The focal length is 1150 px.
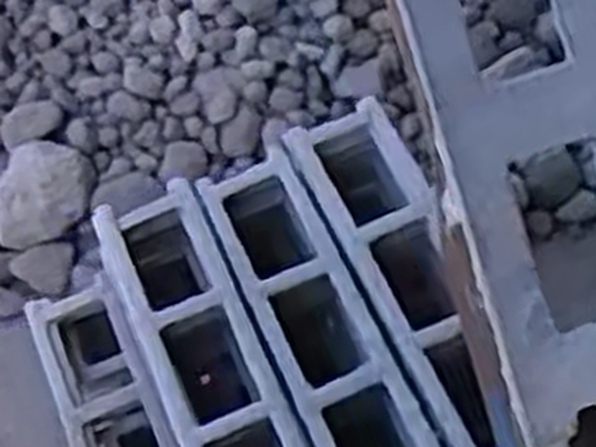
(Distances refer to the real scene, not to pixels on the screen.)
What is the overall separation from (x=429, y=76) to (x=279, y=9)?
1.361 metres

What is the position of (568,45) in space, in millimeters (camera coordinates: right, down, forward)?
(118, -77, 506)

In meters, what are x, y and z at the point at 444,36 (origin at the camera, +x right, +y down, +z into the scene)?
(0.062, -0.080, 0.497)

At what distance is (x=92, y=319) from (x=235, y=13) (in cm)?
83.2

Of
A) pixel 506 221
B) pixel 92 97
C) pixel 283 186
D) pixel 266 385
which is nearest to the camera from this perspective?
pixel 506 221

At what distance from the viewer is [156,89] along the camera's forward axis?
1829mm

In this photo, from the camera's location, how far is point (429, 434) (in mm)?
919

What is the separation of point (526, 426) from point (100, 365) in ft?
2.227

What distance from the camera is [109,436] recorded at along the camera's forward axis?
1.060 m

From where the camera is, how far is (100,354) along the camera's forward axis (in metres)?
1.120

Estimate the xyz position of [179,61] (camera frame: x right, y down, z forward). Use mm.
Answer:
(-187, -256, 1835)

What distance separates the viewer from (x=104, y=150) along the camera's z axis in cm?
178.4

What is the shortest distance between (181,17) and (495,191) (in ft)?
4.567

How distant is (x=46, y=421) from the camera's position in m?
1.611

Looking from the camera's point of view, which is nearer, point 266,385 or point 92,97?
point 266,385

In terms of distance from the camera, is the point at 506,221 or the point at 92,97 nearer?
the point at 506,221

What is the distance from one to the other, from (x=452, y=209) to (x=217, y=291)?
493 millimetres

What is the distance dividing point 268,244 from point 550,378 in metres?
0.602

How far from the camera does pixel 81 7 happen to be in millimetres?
1871

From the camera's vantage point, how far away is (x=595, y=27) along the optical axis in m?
0.508

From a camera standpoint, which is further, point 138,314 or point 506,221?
point 138,314

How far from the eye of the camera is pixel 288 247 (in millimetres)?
1072

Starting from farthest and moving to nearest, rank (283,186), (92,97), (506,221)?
(92,97) > (283,186) > (506,221)
